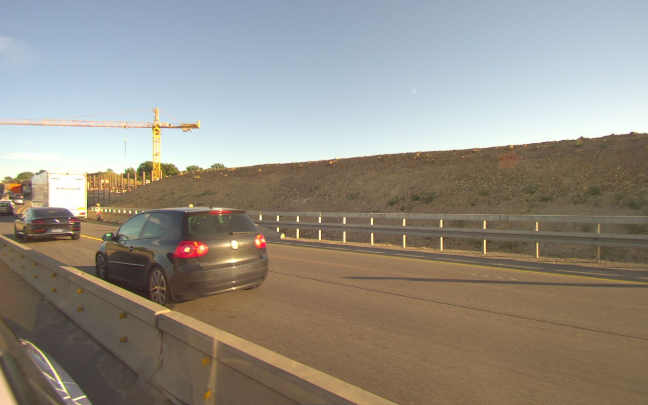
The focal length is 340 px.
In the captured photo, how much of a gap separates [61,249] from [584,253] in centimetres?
1771

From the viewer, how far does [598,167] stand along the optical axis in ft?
47.8

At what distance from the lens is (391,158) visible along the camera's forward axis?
78.2ft

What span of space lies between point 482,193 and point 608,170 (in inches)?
190

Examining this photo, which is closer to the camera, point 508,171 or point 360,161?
point 508,171

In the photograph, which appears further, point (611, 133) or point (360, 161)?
point (360, 161)

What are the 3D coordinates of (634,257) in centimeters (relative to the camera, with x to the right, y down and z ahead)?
(937, 163, 1001)

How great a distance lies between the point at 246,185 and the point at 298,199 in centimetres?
836

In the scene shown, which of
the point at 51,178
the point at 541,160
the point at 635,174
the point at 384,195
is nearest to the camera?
the point at 635,174

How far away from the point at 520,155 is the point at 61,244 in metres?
21.7

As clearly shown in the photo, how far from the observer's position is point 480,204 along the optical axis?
609 inches

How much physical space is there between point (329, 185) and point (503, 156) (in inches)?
426

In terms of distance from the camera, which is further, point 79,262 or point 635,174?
point 635,174

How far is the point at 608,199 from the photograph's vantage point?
12.8m

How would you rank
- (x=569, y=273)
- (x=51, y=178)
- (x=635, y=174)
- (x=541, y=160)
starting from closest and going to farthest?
(x=569, y=273), (x=635, y=174), (x=541, y=160), (x=51, y=178)

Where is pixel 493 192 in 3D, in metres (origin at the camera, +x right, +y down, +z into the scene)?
(8.29, -0.43, 16.01)

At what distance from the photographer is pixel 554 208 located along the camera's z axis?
43.8 feet

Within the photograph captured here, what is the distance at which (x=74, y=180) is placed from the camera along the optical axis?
2640cm

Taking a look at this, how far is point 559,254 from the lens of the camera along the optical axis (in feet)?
34.9

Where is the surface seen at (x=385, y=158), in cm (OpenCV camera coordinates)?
(478, -301, 2417)

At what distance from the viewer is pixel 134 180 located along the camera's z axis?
56633 millimetres

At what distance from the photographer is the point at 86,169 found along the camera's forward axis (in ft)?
88.5

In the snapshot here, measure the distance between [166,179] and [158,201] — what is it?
978 cm
